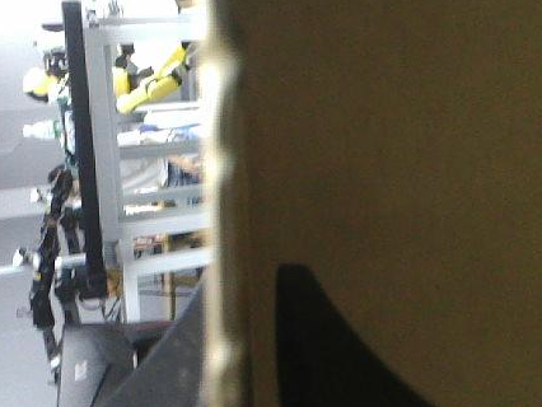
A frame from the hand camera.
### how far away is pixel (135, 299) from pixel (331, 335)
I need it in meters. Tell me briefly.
2.06m or so.

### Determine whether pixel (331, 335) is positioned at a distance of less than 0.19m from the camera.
Yes.

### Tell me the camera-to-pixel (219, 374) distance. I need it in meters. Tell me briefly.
It's about 0.08m away.

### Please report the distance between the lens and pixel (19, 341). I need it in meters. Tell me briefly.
Approximately 4.13m.

